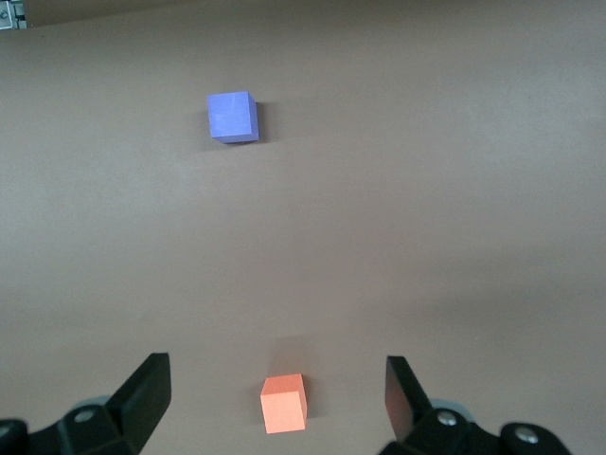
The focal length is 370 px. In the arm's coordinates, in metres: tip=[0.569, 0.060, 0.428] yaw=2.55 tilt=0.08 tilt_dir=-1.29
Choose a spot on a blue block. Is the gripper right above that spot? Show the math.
Blue block: pixel (232, 111)
Where the gripper would land: (312, 248)
Error right in the picture: about -0.108 m
Error up in the picture: about 0.202 m
Picture right, in the arm's axes = (cos(yaw), sin(yaw)) = (cos(2.55), sin(2.55)) = (-0.830, 0.558)
Picture up, in the arm's axes = (-sin(yaw), cos(yaw)) = (-0.558, -0.830)
Move = error right * picture right + error up * picture up = -0.108 * (-0.830, 0.558) + 0.202 * (-0.558, -0.830) = (-0.023, -0.228) m
Goal = tip + move = (0.569, 0.060) + (-0.023, -0.228) = (0.546, -0.168) m
Distance to move = sqrt((-0.023)^2 + (-0.228)^2) = 0.229 m
Lined up (within 0.02 m)? 0.229 >= 0.02, so no
